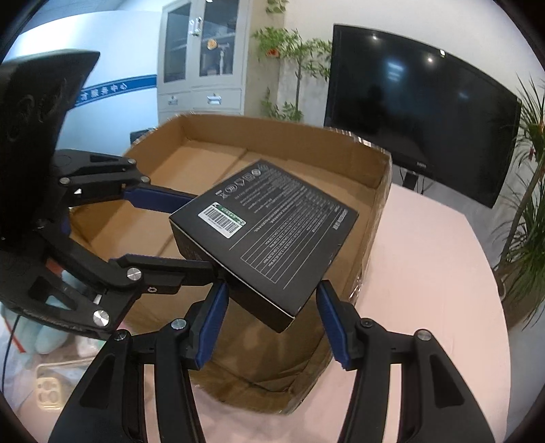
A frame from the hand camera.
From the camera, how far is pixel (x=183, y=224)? 122 millimeters
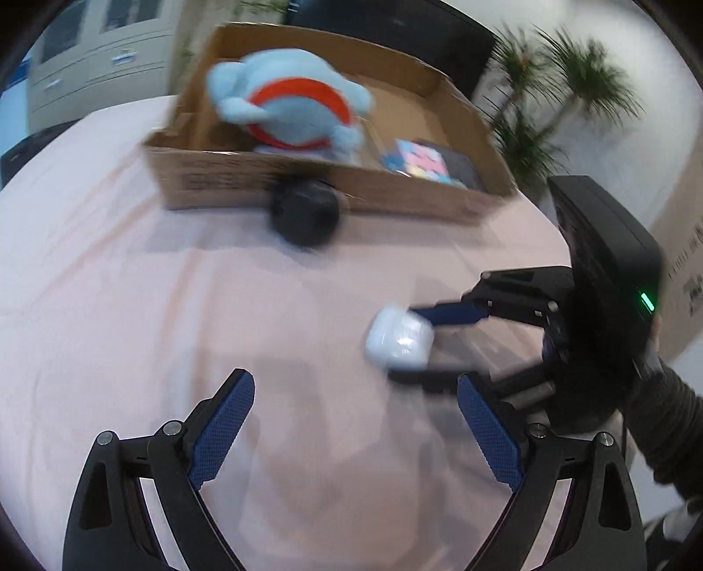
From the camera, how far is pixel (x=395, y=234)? 287 millimeters
